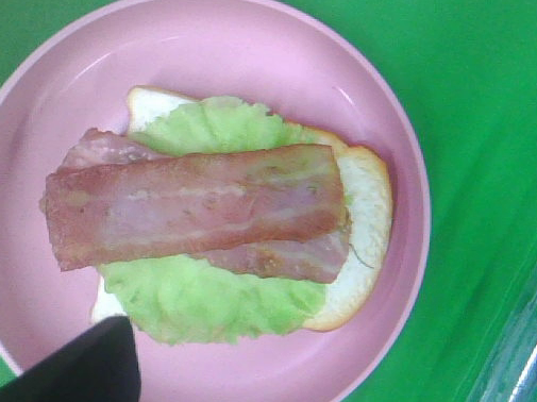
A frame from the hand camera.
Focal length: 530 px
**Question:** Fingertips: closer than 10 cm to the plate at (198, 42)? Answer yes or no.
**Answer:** No

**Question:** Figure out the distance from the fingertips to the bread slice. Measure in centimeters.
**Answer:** About 14.8 cm

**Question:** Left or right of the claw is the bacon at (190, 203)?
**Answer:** Left

